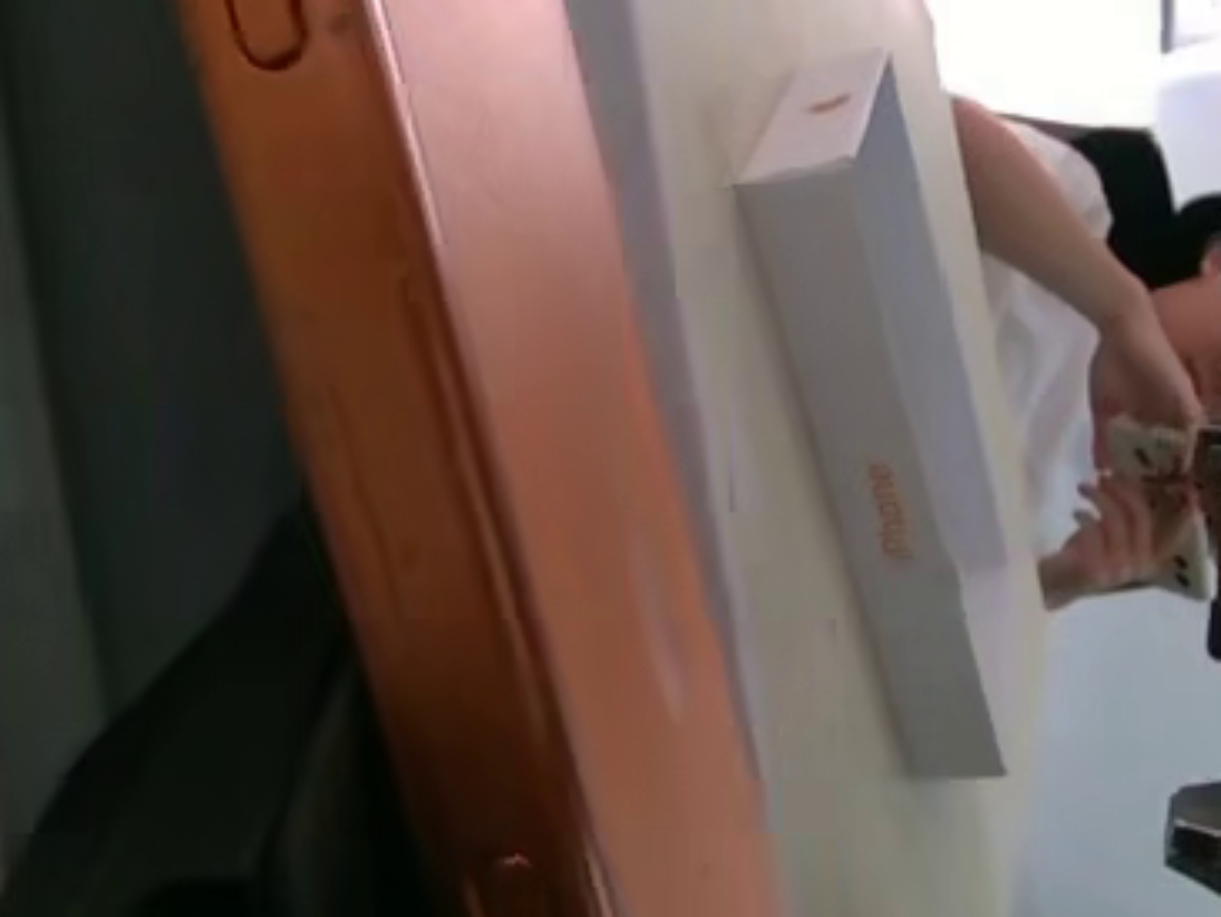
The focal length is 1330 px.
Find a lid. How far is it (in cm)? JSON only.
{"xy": [881, 403], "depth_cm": 32.8}
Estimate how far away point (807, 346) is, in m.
0.324
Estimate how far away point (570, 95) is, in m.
0.099
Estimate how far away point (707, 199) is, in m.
0.281
